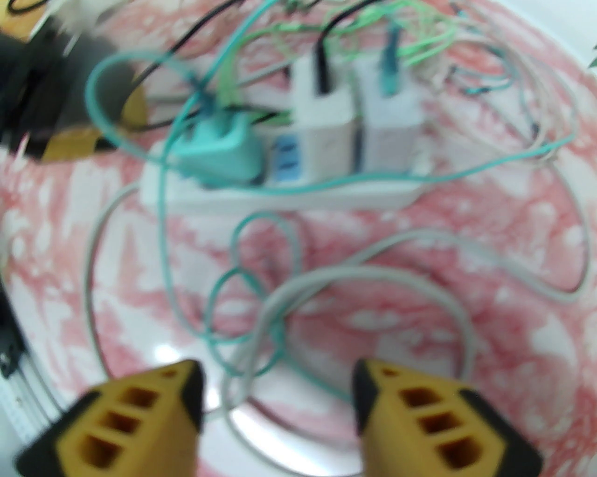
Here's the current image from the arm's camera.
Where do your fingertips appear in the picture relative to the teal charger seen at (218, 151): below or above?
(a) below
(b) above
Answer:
a
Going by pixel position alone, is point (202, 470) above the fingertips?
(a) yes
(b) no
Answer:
b
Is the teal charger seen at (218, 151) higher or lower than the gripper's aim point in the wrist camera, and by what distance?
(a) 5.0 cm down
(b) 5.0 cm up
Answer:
b
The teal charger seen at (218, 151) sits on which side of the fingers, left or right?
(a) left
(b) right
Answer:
a
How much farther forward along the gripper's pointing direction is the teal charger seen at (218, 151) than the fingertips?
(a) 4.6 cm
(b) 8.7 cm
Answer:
b
